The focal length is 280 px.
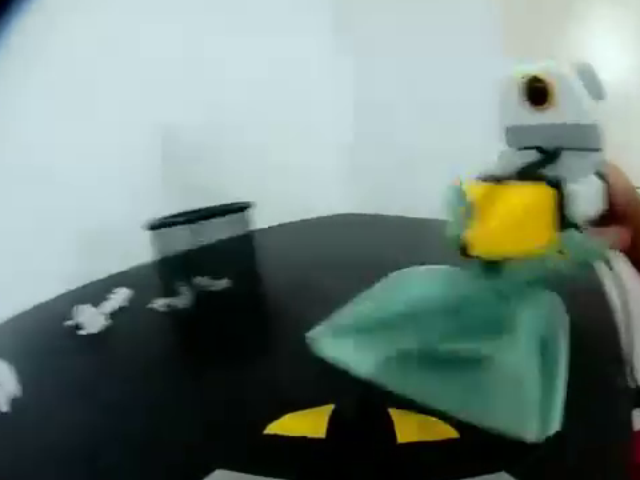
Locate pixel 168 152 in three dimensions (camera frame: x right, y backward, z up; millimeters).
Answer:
(-322, -514, 191)

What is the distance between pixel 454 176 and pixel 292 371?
621 millimetres

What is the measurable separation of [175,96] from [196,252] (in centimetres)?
50.3

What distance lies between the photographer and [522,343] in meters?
0.14

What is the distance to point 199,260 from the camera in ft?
0.62

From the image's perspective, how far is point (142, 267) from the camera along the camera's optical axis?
47.1cm

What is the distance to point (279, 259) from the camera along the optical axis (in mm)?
404

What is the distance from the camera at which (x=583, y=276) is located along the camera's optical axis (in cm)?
23.6

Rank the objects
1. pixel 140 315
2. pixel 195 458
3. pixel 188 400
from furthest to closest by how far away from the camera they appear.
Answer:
pixel 140 315
pixel 188 400
pixel 195 458

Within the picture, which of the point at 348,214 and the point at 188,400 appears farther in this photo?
the point at 348,214

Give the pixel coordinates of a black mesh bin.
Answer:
[200, 251]

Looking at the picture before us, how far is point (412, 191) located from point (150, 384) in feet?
2.32

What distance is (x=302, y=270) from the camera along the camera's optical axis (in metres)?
0.35

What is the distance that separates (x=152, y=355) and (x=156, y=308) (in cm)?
10.1

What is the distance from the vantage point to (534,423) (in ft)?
0.26

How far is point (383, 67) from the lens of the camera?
0.68 meters

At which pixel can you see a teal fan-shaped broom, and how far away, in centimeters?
(446, 346), 15.3 centimeters

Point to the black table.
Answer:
(127, 419)

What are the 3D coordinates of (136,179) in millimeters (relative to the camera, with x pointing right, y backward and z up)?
(-374, -475, 134)

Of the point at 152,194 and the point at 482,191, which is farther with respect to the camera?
the point at 152,194
